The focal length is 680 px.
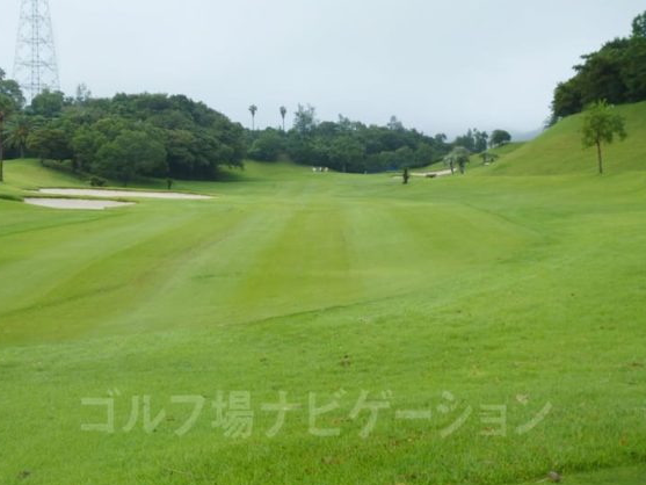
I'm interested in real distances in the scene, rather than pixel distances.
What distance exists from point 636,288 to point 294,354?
20.8 feet

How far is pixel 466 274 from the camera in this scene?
49.1 ft

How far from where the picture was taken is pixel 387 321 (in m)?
10.7

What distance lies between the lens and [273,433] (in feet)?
19.4

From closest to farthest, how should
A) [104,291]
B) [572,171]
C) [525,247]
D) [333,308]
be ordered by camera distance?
[333,308], [104,291], [525,247], [572,171]

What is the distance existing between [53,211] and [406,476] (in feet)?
112

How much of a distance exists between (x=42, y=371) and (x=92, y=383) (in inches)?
44.2

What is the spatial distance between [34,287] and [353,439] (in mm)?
11544

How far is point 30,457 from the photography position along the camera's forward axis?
5.85 m

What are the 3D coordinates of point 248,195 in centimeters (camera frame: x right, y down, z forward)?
(-774, -490, 7131)

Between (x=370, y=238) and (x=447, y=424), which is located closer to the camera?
(x=447, y=424)

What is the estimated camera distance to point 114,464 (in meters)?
5.52

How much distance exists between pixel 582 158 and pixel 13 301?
224ft

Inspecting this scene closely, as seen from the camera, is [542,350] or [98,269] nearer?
[542,350]

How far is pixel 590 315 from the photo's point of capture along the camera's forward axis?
10.3 metres

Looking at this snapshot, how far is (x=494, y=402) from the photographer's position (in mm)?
6433

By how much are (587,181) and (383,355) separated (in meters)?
47.5

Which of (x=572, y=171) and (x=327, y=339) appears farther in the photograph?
(x=572, y=171)

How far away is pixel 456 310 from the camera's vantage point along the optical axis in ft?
36.7

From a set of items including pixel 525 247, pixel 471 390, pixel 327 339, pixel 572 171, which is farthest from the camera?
pixel 572 171

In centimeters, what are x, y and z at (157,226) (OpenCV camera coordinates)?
(-634, -60, 2610)

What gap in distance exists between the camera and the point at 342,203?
132 ft

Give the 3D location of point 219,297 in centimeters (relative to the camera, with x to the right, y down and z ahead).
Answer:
(-206, 110, 1365)
